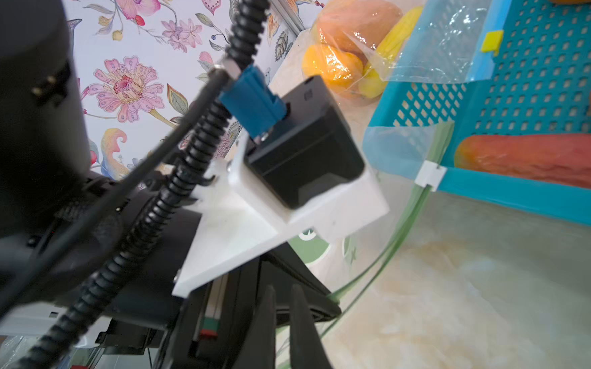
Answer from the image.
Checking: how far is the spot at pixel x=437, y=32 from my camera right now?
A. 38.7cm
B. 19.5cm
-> B. 19.5cm
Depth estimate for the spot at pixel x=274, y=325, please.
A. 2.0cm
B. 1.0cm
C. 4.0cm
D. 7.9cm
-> D. 7.9cm
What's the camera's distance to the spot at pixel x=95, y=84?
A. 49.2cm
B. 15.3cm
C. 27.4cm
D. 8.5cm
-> A. 49.2cm
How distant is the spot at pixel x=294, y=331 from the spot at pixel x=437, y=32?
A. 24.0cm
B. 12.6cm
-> A. 24.0cm
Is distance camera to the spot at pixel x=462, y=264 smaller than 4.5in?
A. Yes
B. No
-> B. No
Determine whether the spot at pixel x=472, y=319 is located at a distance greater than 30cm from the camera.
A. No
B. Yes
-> A. No
